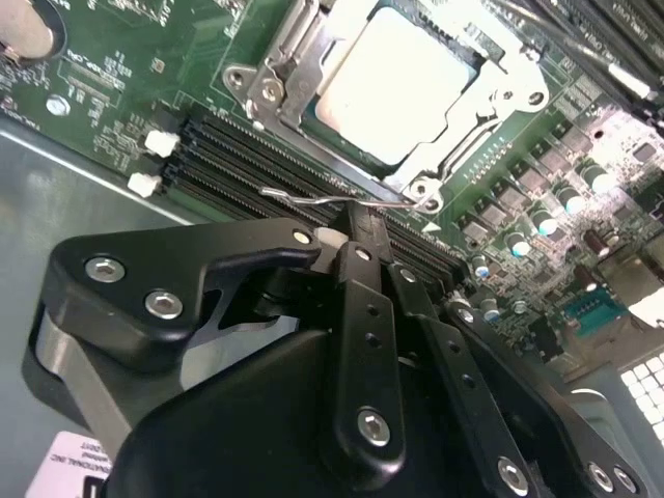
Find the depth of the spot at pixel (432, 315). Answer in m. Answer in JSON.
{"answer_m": 0.109}
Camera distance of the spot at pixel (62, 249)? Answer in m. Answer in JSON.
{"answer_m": 0.070}
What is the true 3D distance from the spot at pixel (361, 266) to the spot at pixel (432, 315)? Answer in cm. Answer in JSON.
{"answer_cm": 2.3}
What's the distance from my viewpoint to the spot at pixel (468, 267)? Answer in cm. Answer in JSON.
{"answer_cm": 20.0}
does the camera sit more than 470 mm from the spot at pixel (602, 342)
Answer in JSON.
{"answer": false}
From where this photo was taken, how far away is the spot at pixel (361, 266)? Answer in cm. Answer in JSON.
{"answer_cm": 11.3}
